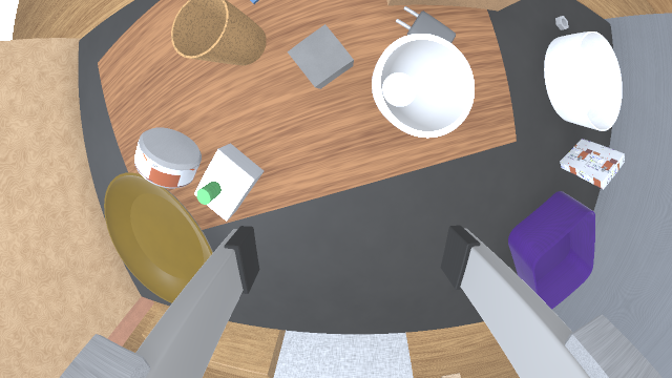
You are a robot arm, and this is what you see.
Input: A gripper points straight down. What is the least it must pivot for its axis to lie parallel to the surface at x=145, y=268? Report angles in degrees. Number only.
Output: 56
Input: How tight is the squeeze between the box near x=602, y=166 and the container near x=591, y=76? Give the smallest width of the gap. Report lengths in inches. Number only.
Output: 1
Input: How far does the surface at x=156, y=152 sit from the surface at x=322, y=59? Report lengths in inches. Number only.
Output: 8
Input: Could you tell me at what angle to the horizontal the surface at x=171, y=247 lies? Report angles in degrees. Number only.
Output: 0
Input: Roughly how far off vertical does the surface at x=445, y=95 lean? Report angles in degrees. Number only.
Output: 6
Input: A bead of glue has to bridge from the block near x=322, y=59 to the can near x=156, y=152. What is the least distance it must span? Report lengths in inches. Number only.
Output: 6
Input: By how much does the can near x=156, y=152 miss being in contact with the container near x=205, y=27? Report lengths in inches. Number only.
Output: 4
